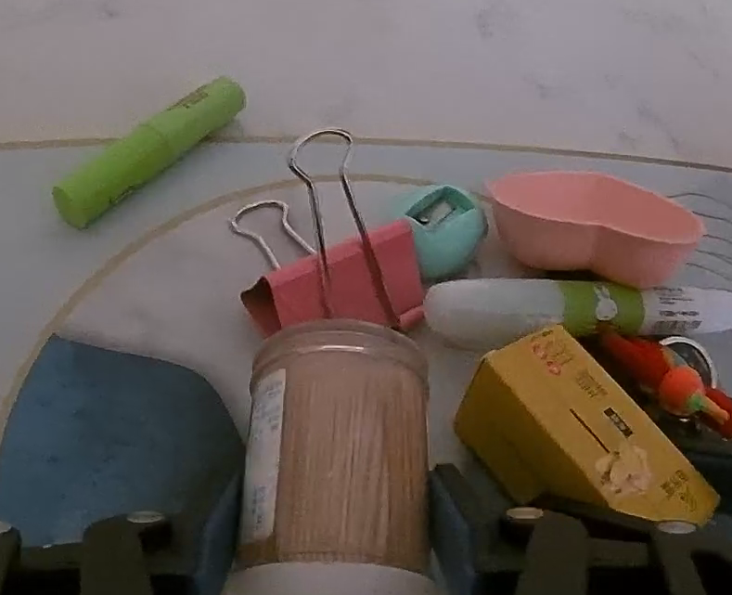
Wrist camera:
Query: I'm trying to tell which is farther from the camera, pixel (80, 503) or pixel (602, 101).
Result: Of pixel (80, 503) and pixel (602, 101), the more remote from the camera is pixel (602, 101).
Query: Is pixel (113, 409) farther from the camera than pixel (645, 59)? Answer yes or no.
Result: No
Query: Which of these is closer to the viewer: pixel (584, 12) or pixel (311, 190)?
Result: Comparing pixel (584, 12) and pixel (311, 190), the smaller distance from the camera belongs to pixel (311, 190).
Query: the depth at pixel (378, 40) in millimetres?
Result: From where the picture was taken, pixel (378, 40) is about 318 mm away.
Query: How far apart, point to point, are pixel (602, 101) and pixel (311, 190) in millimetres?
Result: The distance from pixel (602, 101) to pixel (311, 190) is 179 mm.
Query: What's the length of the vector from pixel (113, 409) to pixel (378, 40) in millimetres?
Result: Between pixel (113, 409) and pixel (378, 40), the distance is 220 mm.
